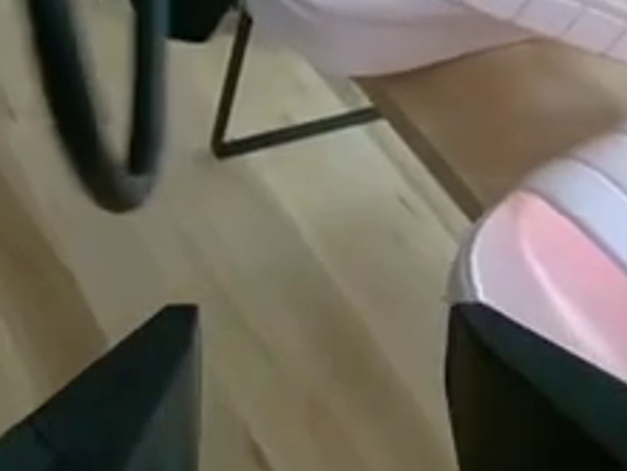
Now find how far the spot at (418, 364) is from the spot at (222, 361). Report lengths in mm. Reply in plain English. The distance of the spot at (222, 361) from the spot at (418, 364) is about 107 millimeters.
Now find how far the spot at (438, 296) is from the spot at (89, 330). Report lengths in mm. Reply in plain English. The distance of the spot at (89, 330) from the spot at (438, 296) is about 201 millimeters.
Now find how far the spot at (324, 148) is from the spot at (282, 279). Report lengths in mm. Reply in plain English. The distance of the spot at (282, 279) from the spot at (324, 148) is about 117 millimeters.
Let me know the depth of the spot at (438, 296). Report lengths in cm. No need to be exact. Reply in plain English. Along the camera's viewing axis, the spot at (438, 296) is 54 centimeters out.
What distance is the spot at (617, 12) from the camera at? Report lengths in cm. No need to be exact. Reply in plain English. Measured from the camera, the spot at (617, 12) is 34 centimeters away.
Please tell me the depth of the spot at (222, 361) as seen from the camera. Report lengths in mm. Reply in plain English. From where the picture was taken, the spot at (222, 361) is about 475 millimeters away.
